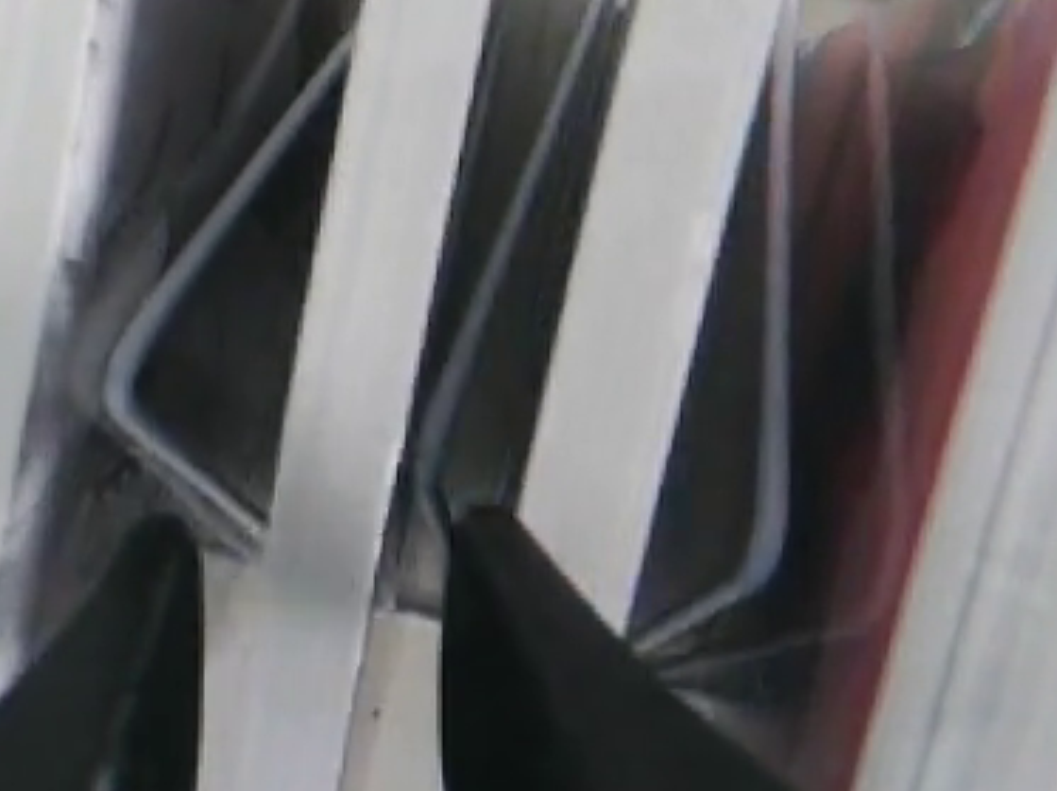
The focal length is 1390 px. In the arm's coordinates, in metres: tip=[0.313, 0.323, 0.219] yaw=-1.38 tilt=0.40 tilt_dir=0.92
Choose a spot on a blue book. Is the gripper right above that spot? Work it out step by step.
Blue book: at (684, 191)
Spot straight below the gripper: (345, 583)
Offset right in the picture ≈ 0.029 m
Offset up in the picture ≈ 0.037 m
Picture right, in the arm's axes = (cos(yaw), sin(yaw)) = (cos(-1.38), sin(-1.38)) = (0.190, -0.982)
Picture up, in the arm's axes = (-sin(yaw), cos(yaw)) = (0.982, 0.190)
Move = offset right * picture right + offset up * picture up = 0.029 * (0.190, -0.982) + 0.037 * (0.982, 0.190) = (0.042, -0.021) m
Goal = tip + move = (0.313, 0.323) + (0.042, -0.021) = (0.355, 0.302) m
Distance to move = sqrt(0.042^2 + (-0.021)^2) = 0.047 m
Lined up (within 0.02 m)? 0.047 >= 0.02, so no
